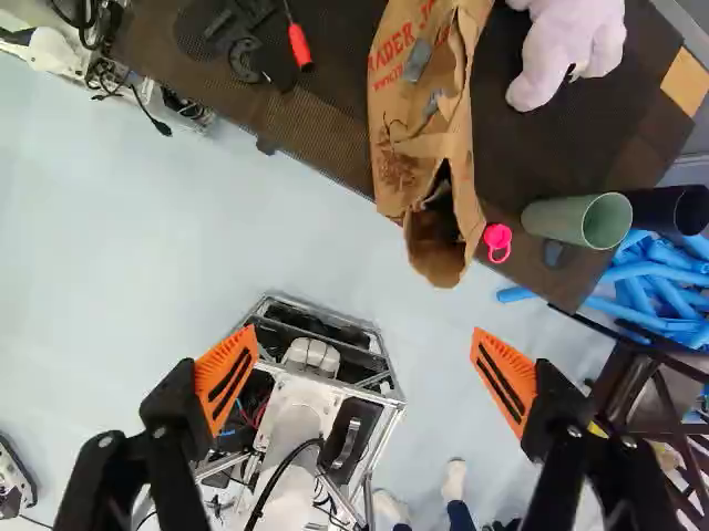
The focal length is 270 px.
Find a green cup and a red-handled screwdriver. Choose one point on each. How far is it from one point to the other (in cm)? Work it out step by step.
Green cup: at (596, 220), depth ≈ 46.6 cm
Red-handled screwdriver: at (299, 44), depth ≈ 45.0 cm
Difference across the image ≈ 60.5 cm
Depth difference = 46.6 − 45.0 = 1.6 cm
Total distance = √(difference across the image² + depth difference²) = √(60.5² + 1.6²) = 60.5 cm
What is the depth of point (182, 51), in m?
0.457
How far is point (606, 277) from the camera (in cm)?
121.0
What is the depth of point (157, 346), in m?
1.238
